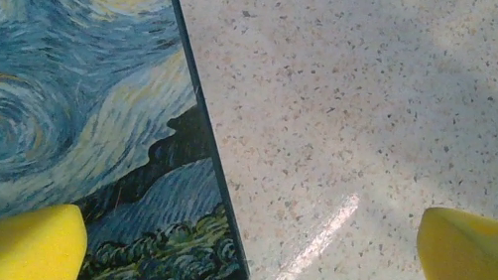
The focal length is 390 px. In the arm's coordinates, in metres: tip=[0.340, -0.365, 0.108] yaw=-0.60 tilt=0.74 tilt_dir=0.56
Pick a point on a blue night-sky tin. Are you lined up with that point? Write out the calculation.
Blue night-sky tin: pixel (47, 95)
Going straight down, the gripper lands at: (229, 216)
Gap right in the picture: about -0.049 m
Gap up in the picture: about 0.032 m
Picture right, in the arm's axes = (cos(yaw), sin(yaw)) = (cos(-0.60), sin(-0.60)) = (0.825, -0.565)
Picture up, in the arm's axes = (-sin(yaw), cos(yaw)) = (0.565, 0.825)
Move = gap right * picture right + gap up * picture up = -0.049 * (0.825, -0.565) + 0.032 * (0.565, 0.825) = (-0.022, 0.054) m
Target = tip + move = (0.340, -0.365) + (-0.022, 0.054) = (0.318, -0.311) m
Length of the move = sqrt((-0.022)^2 + 0.054^2) = 0.058 m
Lined up (within 0.02 m)? 0.058 >= 0.02, so no
